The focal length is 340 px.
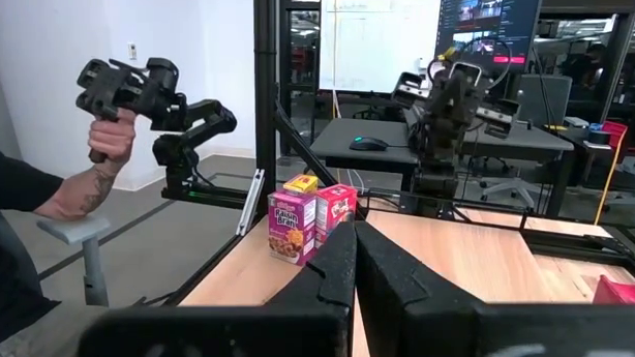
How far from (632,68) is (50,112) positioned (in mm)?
5332

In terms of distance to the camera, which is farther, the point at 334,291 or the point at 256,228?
the point at 256,228

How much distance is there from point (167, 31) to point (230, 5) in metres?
0.68

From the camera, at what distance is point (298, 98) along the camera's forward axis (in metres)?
3.60

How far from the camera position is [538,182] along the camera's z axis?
319.4 centimetres

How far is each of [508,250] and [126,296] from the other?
1.98 metres

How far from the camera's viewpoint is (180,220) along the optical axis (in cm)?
268.0

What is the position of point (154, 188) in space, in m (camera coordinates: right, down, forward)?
(-1.595, 0.101, 3.303)

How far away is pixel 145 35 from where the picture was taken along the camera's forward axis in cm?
288.6

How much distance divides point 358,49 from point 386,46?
0.26 meters

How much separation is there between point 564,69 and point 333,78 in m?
2.25

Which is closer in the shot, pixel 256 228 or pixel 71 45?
pixel 256 228

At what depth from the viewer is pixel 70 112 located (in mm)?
2958

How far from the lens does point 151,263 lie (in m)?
2.11

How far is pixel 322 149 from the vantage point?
113.1 centimetres

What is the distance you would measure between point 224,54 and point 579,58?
11.474ft

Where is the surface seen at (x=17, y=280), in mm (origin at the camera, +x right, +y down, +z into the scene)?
(-580, 198, 654)

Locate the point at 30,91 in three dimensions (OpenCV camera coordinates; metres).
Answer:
(-2.509, -0.760, 2.948)

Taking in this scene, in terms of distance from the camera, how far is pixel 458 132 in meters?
0.52

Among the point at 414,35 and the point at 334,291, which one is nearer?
the point at 334,291

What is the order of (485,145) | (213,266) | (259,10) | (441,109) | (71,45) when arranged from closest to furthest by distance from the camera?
(441,109), (213,266), (259,10), (485,145), (71,45)

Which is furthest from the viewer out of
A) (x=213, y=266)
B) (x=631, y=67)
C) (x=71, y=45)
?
(x=631, y=67)

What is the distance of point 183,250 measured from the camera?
2.25m
